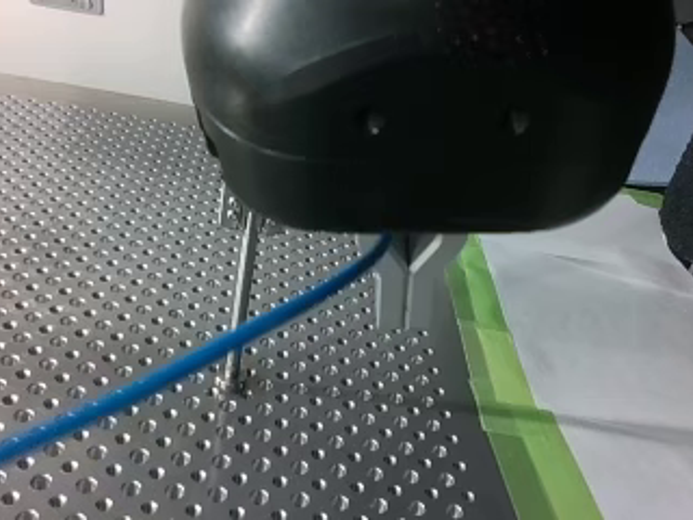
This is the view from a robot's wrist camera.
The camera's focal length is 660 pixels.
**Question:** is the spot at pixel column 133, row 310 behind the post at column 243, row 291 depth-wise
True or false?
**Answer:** True.

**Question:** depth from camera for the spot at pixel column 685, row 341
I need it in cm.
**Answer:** 54.7 centimeters.

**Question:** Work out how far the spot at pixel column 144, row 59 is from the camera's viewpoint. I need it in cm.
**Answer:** 117.3 centimeters.

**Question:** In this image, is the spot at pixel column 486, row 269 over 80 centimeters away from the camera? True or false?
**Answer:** False.

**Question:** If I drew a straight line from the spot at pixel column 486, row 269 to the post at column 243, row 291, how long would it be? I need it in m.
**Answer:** 0.279 meters.

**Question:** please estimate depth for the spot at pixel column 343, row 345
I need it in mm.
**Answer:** 434 millimeters.

